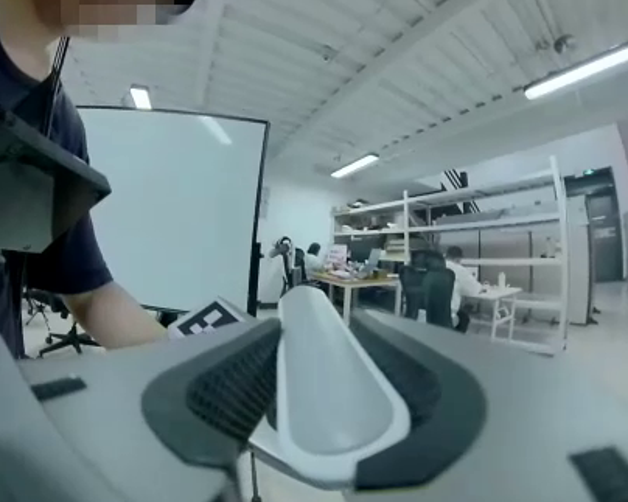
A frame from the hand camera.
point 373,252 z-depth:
3.2 m
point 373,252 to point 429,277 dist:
1.4 m
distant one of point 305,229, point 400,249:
Point 305,229
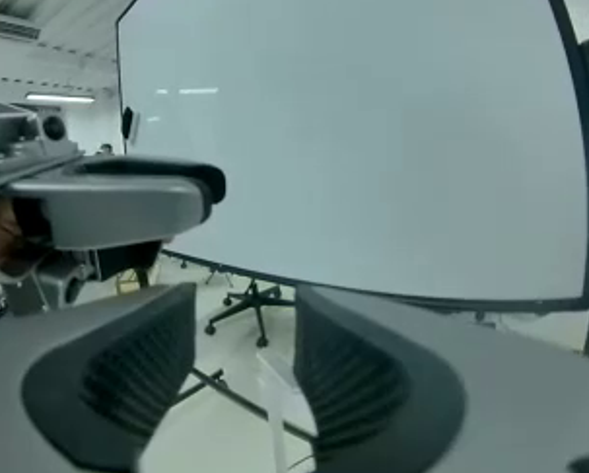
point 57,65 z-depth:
2.8 m
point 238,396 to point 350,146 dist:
0.8 m
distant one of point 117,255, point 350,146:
Point 350,146
